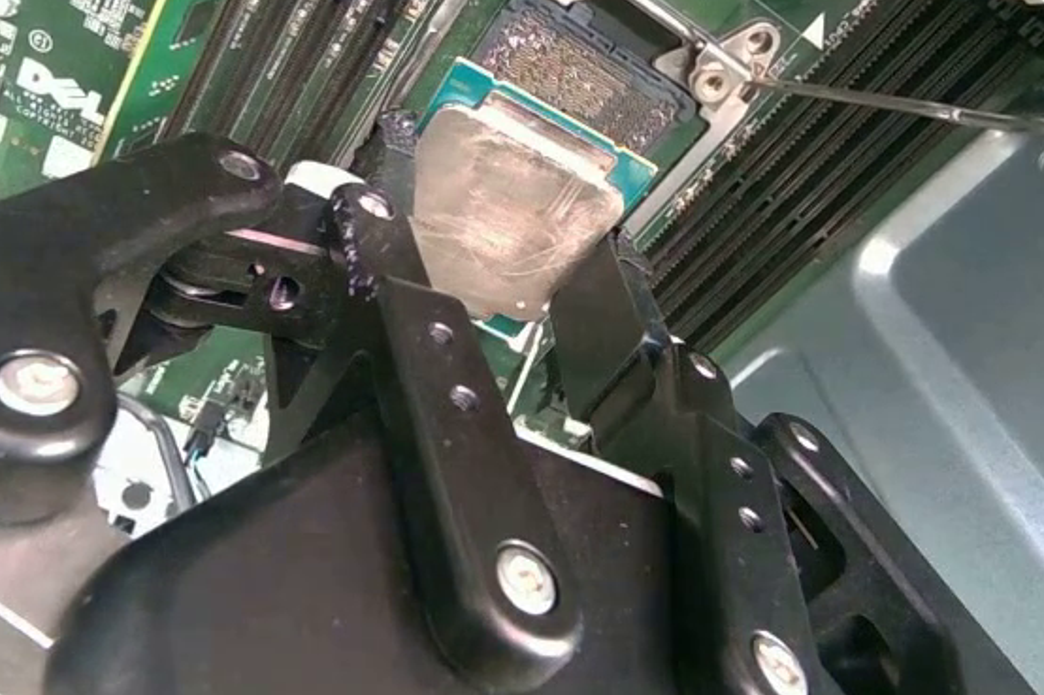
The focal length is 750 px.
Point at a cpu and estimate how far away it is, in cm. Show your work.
Pixel: (507, 206)
Edges: (414, 152), (585, 253)
Size in pixels = √((585 - 414)² + (253 - 152)²) = 199 px
Real size ≈ 4.0 cm
Depth = focal length × real size / size in pixels = 750 × 4.0 / 199 = 15.1 cm
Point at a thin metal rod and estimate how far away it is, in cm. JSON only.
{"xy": [905, 106], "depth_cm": 17.4}
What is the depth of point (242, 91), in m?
0.174
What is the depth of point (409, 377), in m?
0.077
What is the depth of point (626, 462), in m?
0.108
